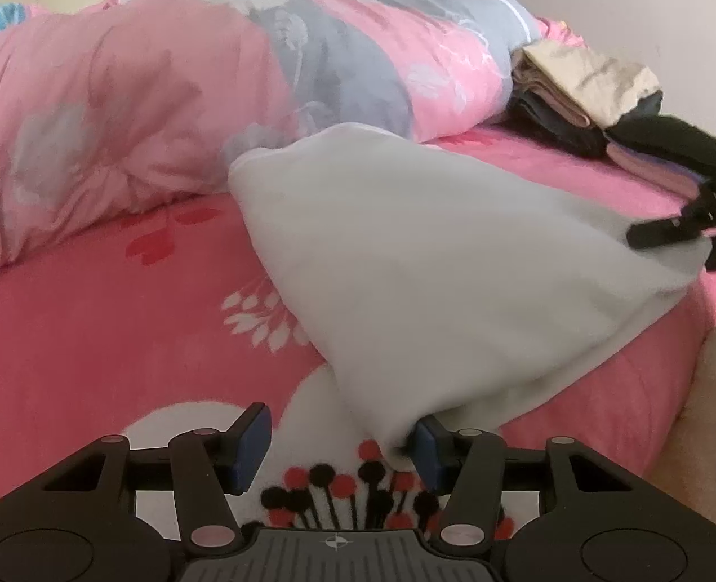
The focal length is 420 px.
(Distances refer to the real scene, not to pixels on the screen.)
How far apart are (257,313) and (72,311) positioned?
14.9 cm

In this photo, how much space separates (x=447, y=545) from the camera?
58mm

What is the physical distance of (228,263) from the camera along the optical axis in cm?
30.3

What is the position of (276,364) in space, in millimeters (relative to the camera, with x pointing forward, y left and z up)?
(203, 40, -36)

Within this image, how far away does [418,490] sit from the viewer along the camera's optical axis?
0.145 metres

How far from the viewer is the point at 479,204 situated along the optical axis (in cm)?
23.2

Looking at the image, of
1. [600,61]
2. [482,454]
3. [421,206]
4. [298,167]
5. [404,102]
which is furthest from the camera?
[600,61]

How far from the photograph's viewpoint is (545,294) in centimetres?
18.5

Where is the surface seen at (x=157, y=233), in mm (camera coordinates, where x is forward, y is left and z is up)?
(364, 190, 57)

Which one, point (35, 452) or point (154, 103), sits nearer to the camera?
point (35, 452)

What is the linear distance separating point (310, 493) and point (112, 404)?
0.114 meters

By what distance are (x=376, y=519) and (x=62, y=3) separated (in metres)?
2.443

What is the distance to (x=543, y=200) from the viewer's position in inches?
9.58

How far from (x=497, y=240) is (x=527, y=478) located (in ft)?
0.448

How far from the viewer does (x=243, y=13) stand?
14.39 inches

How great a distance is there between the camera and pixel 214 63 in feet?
1.148

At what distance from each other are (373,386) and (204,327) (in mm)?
123

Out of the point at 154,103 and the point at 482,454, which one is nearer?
the point at 482,454

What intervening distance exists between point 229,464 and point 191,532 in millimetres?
34

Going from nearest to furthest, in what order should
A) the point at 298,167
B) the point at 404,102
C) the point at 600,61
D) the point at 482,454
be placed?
the point at 482,454 < the point at 298,167 < the point at 404,102 < the point at 600,61

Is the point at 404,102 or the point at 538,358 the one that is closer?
the point at 538,358

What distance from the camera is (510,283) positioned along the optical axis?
7.26 inches

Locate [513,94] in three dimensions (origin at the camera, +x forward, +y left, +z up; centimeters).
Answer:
(62.8, -26.9, 33.7)
